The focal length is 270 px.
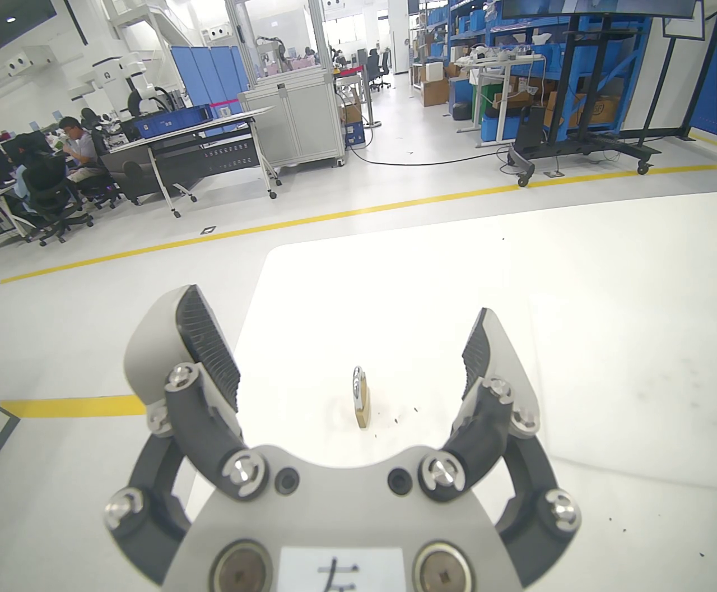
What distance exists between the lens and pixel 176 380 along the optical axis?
0.073 meters

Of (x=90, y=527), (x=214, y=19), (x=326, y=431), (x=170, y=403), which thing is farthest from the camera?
(x=214, y=19)

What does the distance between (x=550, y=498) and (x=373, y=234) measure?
1.568 feet

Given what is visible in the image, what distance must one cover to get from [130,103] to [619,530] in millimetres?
4041

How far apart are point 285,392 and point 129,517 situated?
10.25 inches

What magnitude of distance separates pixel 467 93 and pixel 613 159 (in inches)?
82.03

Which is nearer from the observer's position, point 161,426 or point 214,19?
point 161,426

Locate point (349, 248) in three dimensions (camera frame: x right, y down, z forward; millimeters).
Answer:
(3, -86, 489)

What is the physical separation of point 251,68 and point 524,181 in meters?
2.608

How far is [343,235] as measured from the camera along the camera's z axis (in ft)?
6.137

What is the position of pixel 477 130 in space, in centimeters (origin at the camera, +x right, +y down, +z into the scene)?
(146.3, -187.0, 295.9)

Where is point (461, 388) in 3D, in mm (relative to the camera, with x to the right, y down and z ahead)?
(119, 97, 280)

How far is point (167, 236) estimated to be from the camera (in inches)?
92.25

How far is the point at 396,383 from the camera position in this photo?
29.6 centimetres

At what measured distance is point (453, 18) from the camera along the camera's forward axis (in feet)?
11.696

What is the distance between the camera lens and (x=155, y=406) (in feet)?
0.244

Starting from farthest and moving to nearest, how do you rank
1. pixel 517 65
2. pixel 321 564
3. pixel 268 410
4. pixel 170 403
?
1. pixel 517 65
2. pixel 268 410
3. pixel 170 403
4. pixel 321 564

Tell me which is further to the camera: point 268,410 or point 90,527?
point 90,527

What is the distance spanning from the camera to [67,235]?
2.886m

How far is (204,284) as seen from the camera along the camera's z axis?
1.719 metres

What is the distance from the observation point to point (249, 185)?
291.3 cm

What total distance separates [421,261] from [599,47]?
2339 millimetres

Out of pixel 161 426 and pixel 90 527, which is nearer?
pixel 161 426
